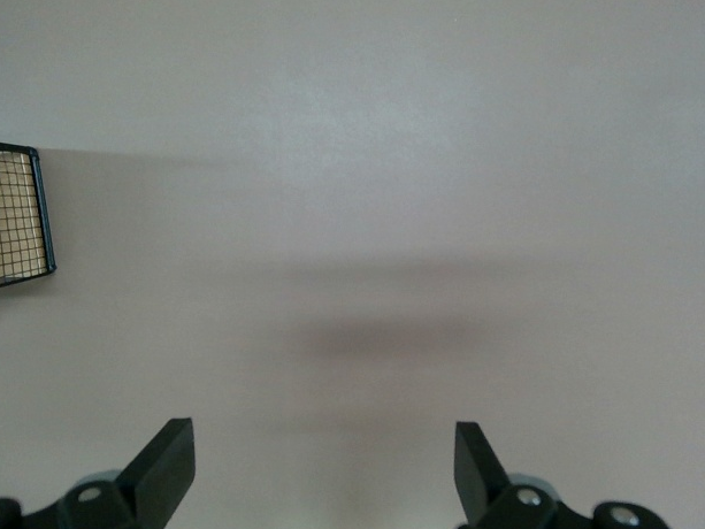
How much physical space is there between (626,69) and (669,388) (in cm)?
40.7

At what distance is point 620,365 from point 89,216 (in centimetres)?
71.1

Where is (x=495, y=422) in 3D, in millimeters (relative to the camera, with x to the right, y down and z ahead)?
(192, 213, 590)

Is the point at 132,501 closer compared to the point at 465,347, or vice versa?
the point at 132,501

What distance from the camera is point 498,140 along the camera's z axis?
53.1cm

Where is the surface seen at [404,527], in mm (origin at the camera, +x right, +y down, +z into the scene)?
(74, 374, 621)

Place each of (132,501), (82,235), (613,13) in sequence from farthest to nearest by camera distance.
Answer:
(82,235) → (613,13) → (132,501)

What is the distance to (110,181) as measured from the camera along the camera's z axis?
55.7 centimetres

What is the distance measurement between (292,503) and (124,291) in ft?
1.219

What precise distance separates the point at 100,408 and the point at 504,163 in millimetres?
623

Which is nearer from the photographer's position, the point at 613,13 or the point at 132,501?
the point at 132,501

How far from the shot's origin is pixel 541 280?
1.825 feet

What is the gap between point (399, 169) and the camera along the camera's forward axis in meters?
0.541

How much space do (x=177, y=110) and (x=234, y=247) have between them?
17.7cm

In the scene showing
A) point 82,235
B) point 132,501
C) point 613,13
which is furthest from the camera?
point 82,235

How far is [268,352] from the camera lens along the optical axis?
1.922 feet

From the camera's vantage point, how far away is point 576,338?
1.860 ft

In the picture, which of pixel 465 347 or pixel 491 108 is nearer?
pixel 491 108

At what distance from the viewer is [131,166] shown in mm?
553

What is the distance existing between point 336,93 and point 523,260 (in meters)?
0.307

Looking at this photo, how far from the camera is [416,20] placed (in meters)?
0.512

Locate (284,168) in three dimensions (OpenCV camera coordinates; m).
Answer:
(-0.083, -0.117, 0.546)

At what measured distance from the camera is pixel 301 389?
0.592m
